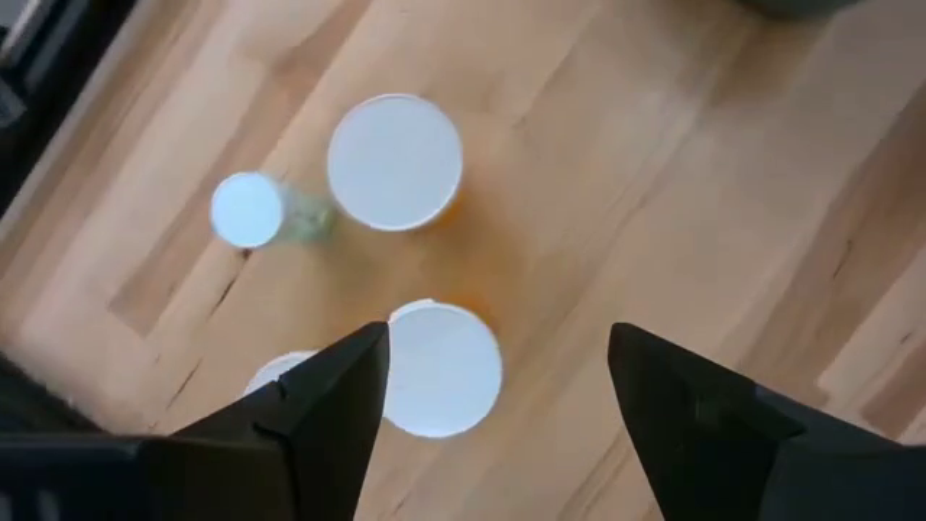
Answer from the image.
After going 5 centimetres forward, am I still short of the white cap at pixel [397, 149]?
yes
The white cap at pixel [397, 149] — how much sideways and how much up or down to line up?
3.3 centimetres to the left, then 3.8 centimetres up
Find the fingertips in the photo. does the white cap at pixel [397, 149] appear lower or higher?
higher
